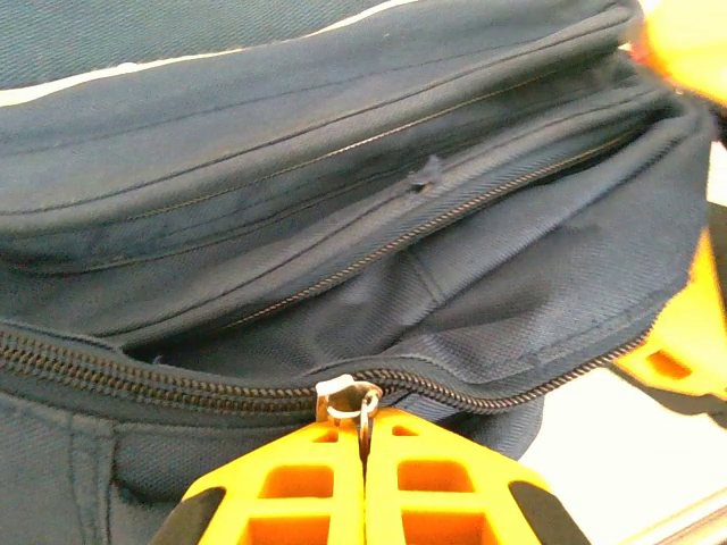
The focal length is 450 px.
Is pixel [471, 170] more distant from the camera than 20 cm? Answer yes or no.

No

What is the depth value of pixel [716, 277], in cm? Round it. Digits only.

11

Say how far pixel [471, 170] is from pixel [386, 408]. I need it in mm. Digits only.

61

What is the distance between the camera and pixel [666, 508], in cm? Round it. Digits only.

37

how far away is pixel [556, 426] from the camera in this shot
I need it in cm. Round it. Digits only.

34

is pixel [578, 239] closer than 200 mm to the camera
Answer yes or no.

Yes

